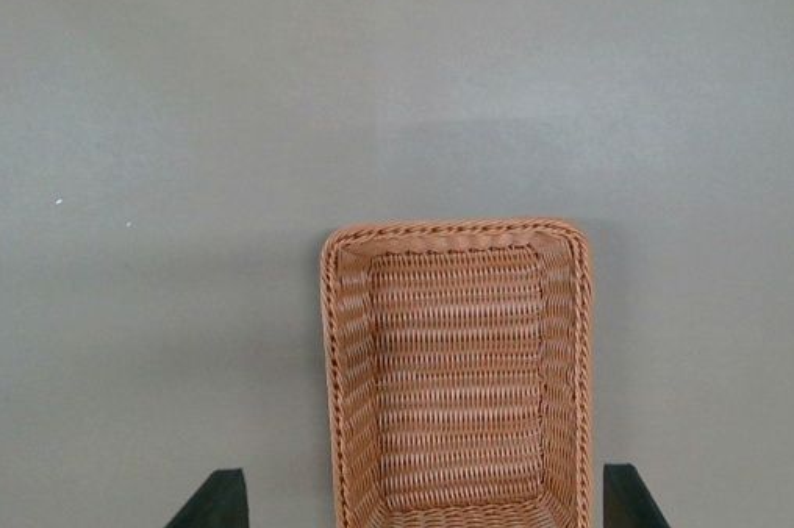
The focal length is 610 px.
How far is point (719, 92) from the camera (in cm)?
58.7
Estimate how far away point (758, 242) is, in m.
0.61
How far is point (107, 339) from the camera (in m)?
0.61
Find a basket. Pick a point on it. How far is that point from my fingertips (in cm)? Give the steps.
Where the fingertips would meet: at (426, 477), depth ≈ 16.4 cm
Basket: at (457, 321), depth ≈ 60.7 cm
Forward = object depth - fingertip depth = 60.7 - 16.4 = 44.3 cm
Right of the fingertips ≈ 0.1 cm
Down from the fingertips ≈ 0.4 cm
Distance = sqrt(forward^2 + right^2 + down^2) = sqrt(44.3^2 + 0.1^2 + 0.4^2) = 44.3 cm
